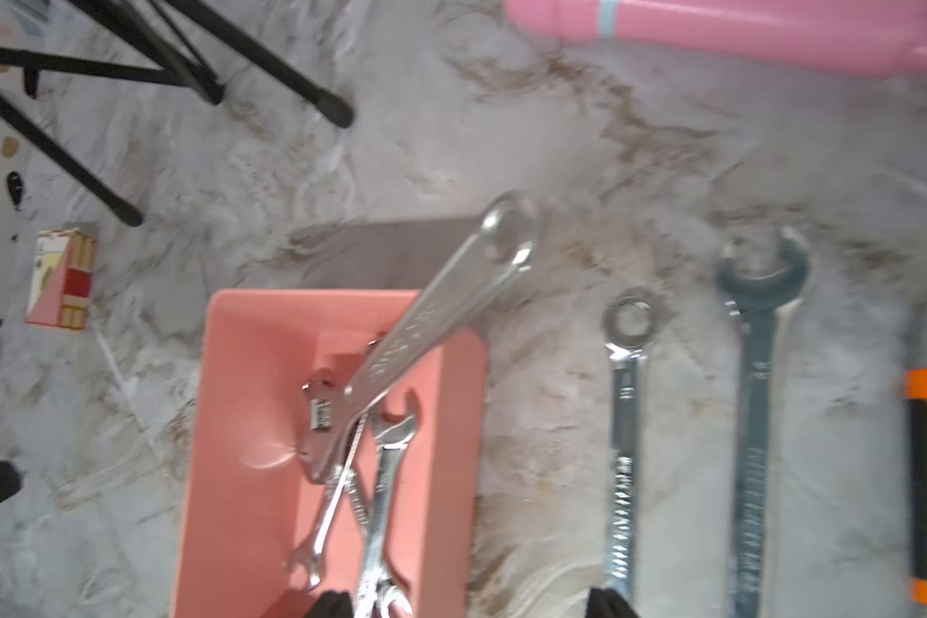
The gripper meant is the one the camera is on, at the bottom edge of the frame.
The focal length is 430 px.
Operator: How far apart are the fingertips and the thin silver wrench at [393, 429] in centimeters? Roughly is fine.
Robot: 20
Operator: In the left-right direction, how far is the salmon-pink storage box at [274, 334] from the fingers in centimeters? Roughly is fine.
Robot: 13 left
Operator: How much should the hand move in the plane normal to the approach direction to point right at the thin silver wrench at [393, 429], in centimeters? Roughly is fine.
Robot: 5 left, then 7 down
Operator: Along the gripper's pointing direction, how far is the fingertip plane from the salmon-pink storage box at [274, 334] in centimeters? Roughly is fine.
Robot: 20
